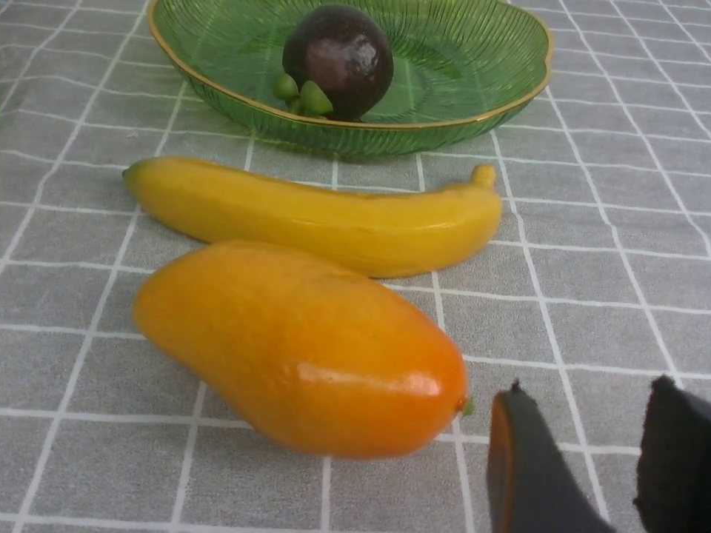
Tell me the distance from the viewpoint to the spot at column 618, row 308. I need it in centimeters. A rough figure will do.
Roughly 31 centimeters
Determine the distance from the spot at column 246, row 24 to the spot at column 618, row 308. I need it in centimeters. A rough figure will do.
Roughly 31 centimeters
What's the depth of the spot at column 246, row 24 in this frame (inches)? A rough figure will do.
Roughly 18 inches
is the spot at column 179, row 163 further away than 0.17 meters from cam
Yes
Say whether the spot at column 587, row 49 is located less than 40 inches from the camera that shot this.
Yes
